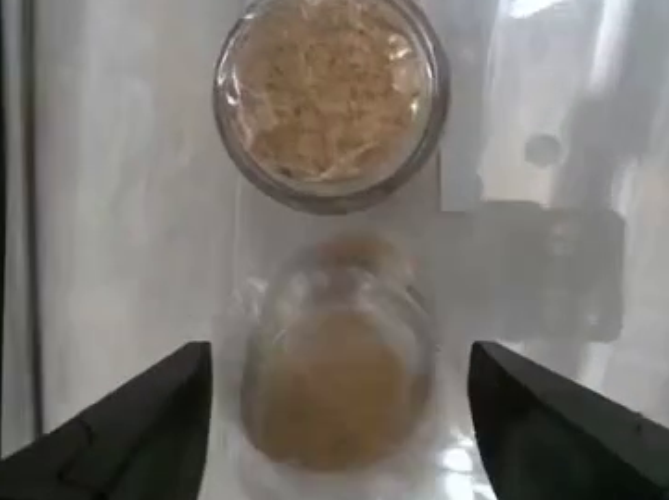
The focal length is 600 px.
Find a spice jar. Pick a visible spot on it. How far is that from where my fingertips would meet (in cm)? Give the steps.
Where the fingertips would meet: pixel (346, 373), depth ≈ 11.0 cm
Spice jar: pixel (330, 78), depth ≈ 8.8 cm
Forward = object depth − fingertip depth = 8.8 − 11.0 = -2.2 cm
Right of the fingertips ≈ -0.4 cm
Down from the fingertips ≈ -4.7 cm
Straight-line distance = √(forward² + right² + down²) = √((-2.2)² + (-0.4)² + (-4.7)²) = 5.2 cm
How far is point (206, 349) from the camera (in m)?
0.102
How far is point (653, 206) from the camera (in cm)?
14.1
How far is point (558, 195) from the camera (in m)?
0.144
